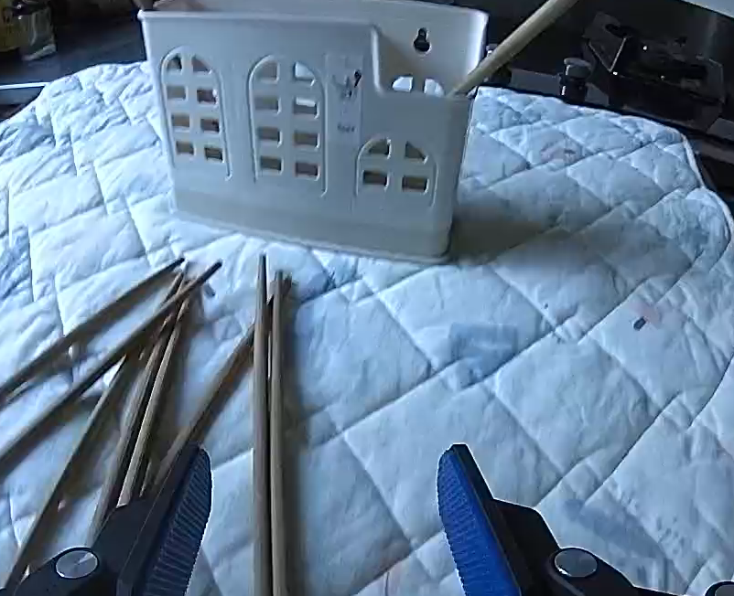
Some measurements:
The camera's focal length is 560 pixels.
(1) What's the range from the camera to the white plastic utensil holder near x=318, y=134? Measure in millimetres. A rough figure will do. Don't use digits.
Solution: Two hundred ninety-nine millimetres.
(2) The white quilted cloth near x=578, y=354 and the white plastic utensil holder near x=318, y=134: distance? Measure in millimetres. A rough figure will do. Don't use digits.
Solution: One hundred eighty-four millimetres.
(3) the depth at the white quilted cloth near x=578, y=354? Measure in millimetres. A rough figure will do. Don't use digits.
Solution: Two hundred eighty-eight millimetres.
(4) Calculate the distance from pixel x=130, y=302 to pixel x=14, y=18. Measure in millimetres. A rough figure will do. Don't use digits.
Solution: Seven hundred sixty-nine millimetres.
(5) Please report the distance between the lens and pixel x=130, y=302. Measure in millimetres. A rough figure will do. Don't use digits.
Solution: Two hundred ninety-eight millimetres.
